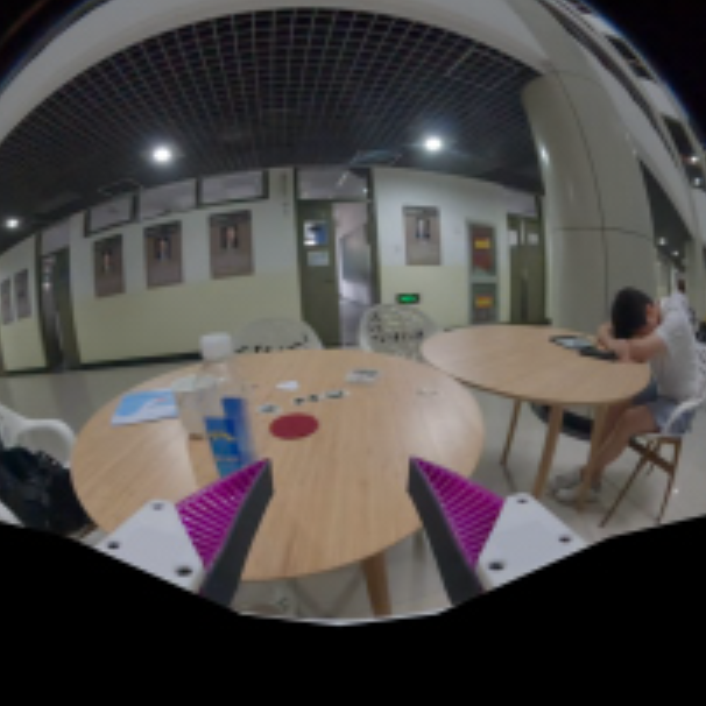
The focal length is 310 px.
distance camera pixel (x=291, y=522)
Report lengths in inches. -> Approx. 12.0 inches.
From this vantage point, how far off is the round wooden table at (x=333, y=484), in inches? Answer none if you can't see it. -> Approx. 14.9 inches.
